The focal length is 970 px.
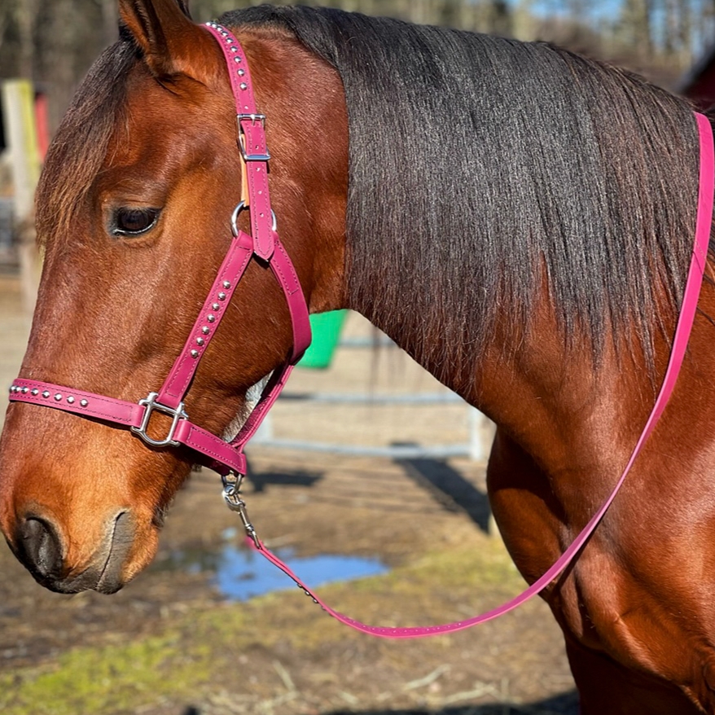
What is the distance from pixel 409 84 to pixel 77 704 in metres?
3.06

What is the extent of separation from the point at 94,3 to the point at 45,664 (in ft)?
109

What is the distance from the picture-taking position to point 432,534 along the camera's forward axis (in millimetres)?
6040

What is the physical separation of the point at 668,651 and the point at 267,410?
2.76 ft

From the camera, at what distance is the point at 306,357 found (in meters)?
6.59

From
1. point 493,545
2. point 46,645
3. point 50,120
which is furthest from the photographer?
point 50,120

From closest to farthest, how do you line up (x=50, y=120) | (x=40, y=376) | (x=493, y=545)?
1. (x=40, y=376)
2. (x=493, y=545)
3. (x=50, y=120)

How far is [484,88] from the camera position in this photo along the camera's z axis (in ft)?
5.65

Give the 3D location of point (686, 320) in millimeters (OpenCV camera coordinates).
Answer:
(580, -65, 1717)

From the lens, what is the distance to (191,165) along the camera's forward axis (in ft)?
5.16

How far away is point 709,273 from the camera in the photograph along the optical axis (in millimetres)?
1802

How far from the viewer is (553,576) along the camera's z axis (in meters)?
1.79

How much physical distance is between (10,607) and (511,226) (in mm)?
4022

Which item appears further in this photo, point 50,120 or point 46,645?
point 50,120

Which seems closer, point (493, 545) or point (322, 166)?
point (322, 166)

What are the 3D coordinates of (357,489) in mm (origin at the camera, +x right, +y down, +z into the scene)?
(-4, 965, 7110)

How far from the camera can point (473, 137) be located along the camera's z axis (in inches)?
66.5

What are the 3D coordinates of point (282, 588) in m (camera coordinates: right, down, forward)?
(-0.40, 1.24, 5.19)

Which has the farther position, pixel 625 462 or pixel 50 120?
pixel 50 120

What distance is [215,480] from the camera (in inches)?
289

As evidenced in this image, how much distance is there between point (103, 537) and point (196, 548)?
4328 millimetres

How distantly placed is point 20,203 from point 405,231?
318 inches

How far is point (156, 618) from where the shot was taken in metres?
4.68
